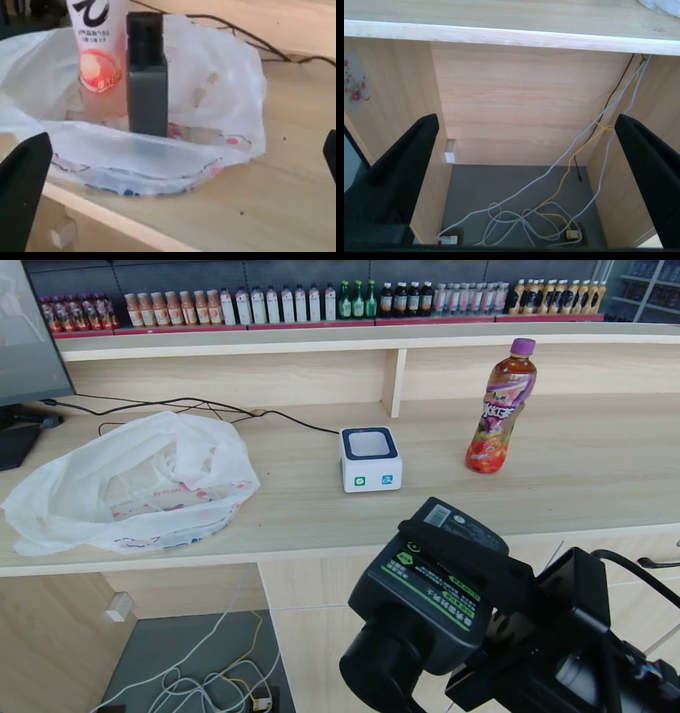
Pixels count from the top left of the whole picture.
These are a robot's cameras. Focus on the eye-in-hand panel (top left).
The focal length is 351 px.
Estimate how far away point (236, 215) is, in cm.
29.6
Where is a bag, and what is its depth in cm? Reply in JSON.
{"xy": [143, 140], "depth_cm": 31.0}
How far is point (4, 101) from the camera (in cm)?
36.2
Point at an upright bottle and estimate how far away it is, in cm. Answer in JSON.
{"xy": [95, 38], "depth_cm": 36.3}
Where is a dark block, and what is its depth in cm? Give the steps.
Position in the image: (148, 71)
Edge pixels: (128, 74), (166, 74)
Apparent size = 166 - 128 = 38 px
True size ≈ 3.3 cm
Depth = focal length · true size / apparent size = 351 · 3.3 / 38 = 30.5 cm
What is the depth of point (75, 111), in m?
0.405
